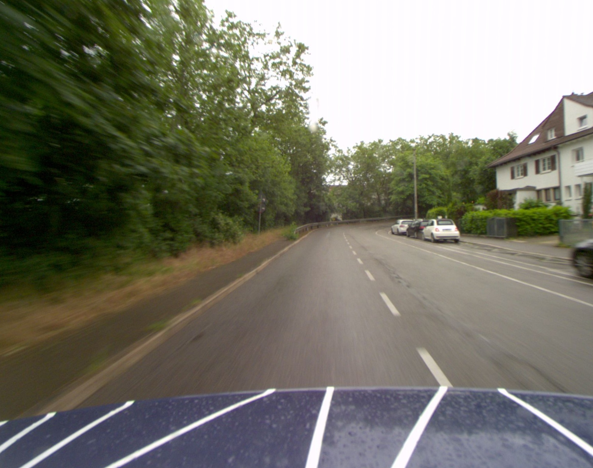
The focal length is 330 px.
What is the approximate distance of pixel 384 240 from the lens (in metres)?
24.1

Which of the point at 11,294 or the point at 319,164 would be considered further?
the point at 319,164

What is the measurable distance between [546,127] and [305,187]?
27270mm

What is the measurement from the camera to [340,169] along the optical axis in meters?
67.0

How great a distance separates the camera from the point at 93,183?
22.7ft

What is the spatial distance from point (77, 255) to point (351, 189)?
5657cm

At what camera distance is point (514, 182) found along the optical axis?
31.5 metres

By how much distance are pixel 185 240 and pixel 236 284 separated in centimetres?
388

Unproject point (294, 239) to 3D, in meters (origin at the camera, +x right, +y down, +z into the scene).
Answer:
(0.02, 0.36, 23.00)

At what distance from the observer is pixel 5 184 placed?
470 cm

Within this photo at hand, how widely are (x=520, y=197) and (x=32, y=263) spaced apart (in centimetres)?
3326

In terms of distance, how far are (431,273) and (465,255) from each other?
5244 mm

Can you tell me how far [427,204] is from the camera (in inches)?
1749

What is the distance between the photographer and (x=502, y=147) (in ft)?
131

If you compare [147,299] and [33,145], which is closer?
[33,145]

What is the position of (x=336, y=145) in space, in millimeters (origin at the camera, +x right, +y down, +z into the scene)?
(6357, -13519, 49942)

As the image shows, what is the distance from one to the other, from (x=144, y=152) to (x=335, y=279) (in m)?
5.52

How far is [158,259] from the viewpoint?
11.2 metres

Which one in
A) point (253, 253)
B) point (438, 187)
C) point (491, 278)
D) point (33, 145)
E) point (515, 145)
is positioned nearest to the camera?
point (33, 145)

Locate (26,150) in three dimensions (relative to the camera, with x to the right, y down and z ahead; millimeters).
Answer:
(-3970, -1253, 5404)

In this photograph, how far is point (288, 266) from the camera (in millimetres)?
12048

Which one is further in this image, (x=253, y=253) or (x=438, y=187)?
(x=438, y=187)

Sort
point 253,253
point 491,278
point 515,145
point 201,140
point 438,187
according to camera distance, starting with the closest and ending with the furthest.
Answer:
1. point 491,278
2. point 201,140
3. point 253,253
4. point 515,145
5. point 438,187
